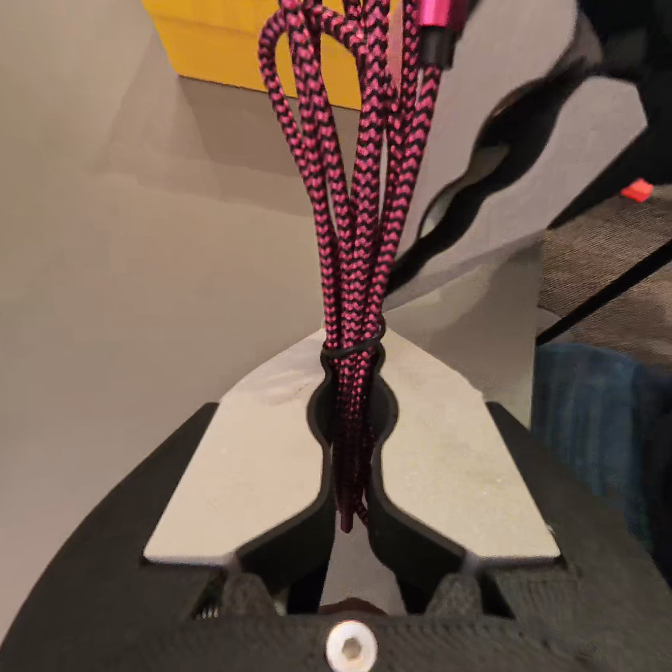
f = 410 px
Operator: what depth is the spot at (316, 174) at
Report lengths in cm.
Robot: Around 8.7 cm.
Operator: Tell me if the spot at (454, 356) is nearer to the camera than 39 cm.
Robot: yes
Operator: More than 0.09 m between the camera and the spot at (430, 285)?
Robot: yes
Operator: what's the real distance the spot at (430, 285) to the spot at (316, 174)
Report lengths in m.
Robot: approx 0.056 m
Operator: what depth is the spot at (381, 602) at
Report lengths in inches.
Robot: Roughly 9.1 in from the viewpoint.
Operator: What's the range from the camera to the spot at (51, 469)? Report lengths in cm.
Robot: 25.7 cm.
